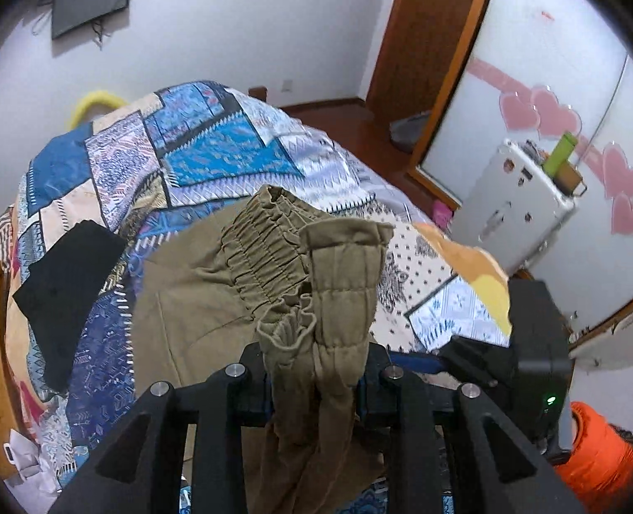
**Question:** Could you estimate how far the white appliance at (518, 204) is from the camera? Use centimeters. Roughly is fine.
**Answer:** Roughly 68cm.

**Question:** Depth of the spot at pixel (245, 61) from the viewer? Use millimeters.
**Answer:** 1175mm, roughly.

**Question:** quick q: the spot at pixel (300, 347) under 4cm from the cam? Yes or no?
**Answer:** no

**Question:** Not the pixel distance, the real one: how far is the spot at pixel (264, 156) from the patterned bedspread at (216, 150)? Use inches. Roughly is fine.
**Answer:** 4in

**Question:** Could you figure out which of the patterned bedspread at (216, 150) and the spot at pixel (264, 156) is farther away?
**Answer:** The spot at pixel (264, 156) is deeper.

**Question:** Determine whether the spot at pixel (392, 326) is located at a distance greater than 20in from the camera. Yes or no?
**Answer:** no

